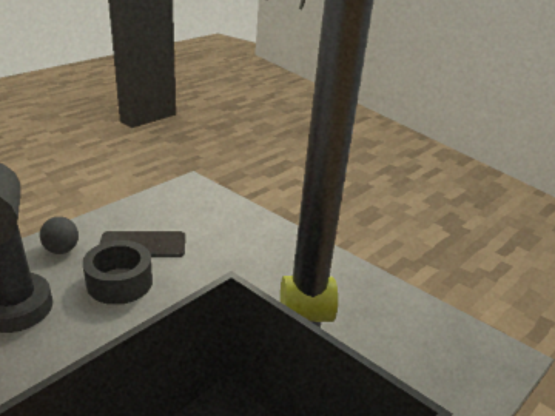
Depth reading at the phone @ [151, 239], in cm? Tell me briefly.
Close to 87.9 centimetres.

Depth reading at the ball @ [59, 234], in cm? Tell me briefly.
Close to 79.1 centimetres.

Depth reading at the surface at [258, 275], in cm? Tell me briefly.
Close to 83.3 centimetres.

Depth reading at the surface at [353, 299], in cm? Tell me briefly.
Close to 80.3 centimetres.

